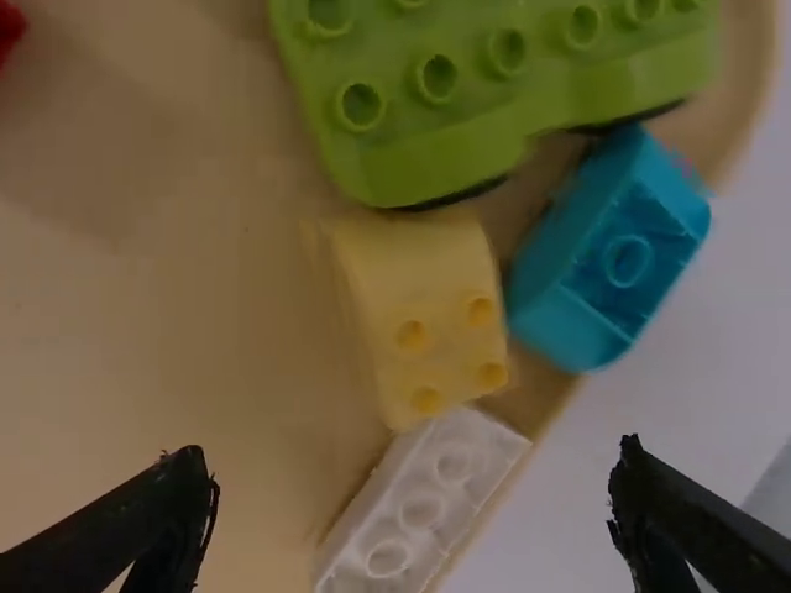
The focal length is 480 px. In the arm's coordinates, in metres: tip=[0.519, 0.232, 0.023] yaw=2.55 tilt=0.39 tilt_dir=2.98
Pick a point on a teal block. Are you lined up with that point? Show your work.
Teal block: pixel (611, 247)
Going straight down, the gripper lands at: (379, 427)
Error right in the picture ≈ 0.057 m
Error up in the picture ≈ 0.038 m
Picture right, in the arm's axes = (cos(yaw), sin(yaw)) = (cos(2.55), sin(2.55)) = (-0.830, 0.558)
Picture up, in the arm's axes = (-sin(yaw), cos(yaw)) = (-0.558, -0.830)
Move = error right × picture right + error up × picture up = 0.057 × (-0.830, 0.558) + 0.038 × (-0.558, -0.830) = (-0.069, 0.000) m
Goal = tip + move = (0.519, 0.232) + (-0.069, 0.000) = (0.450, 0.232) m
Length of the move = √((-0.069)² + 0.000²) = 0.069 m
Lined up (within 0.02 m)? 0.069 ≥ 0.02, so no
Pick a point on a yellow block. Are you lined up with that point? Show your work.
Yellow block: pixel (434, 326)
Going straight down, the gripper lands at: (379, 427)
Error right in the picture ≈ 0.011 m
Error up in the picture ≈ 0.024 m
Picture right, in the arm's axes = (cos(yaw), sin(yaw)) = (cos(2.55), sin(2.55)) = (-0.830, 0.558)
Picture up, in the arm's axes = (-sin(yaw), cos(yaw)) = (-0.558, -0.830)
Move = error right × picture right + error up × picture up = 0.011 × (-0.830, 0.558) + 0.024 × (-0.558, -0.830) = (-0.023, -0.014) m
Goal = tip + move = (0.519, 0.232) + (-0.023, -0.014) = (0.496, 0.218) m
Length of the move = √((-0.023)² + (-0.014)²) = 0.027 m
Lined up (within 0.02 m)? 0.027 ≥ 0.02, so no
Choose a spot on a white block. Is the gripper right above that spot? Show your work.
White block: pixel (425, 502)
Going straight down, the gripper lands at: (379, 427)
Error right in the picture ≈ 0.014 m
Error up in the picture ≈ -0.030 m
Picture right, in the arm's axes = (cos(yaw), sin(yaw)) = (cos(2.55), sin(2.55)) = (-0.830, 0.558)
Picture up, in the arm's axes = (-sin(yaw), cos(yaw)) = (-0.558, -0.830)
Move = error right × picture right + error up × picture up = 0.014 × (-0.830, 0.558) + (-0.030) × (-0.558, -0.830) = (0.005, 0.033) m
Goal = tip + move = (0.519, 0.232) + (0.005, 0.033) = (0.524, 0.265) m
Length of the move = √(0.005² + 0.033²) = 0.033 m
Lined up (within 0.02 m)? 0.033 ≥ 0.02, so no
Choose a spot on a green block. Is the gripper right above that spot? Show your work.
Green block: pixel (420, 99)
Going straight down, the gripper lands at: (379, 427)
Error right in the picture ≈ 0.008 m
Error up in the picture ≈ 0.070 m
Picture right, in the arm's axes = (cos(yaw), sin(yaw)) = (cos(2.55), sin(2.55)) = (-0.830, 0.558)
Picture up, in the arm's axes = (-sin(yaw), cos(yaw)) = (-0.558, -0.830)
Move = error right × picture right + error up × picture up = 0.008 × (-0.830, 0.558) + 0.070 × (-0.558, -0.830) = (-0.046, -0.054) m
Goal = tip + move = (0.519, 0.232) + (-0.046, -0.054) = (0.473, 0.178) m
Length of the move = √((-0.046)² + (-0.054)²) = 0.071 m
Lined up (within 0.02 m)? 0.071 ≥ 0.02, so no
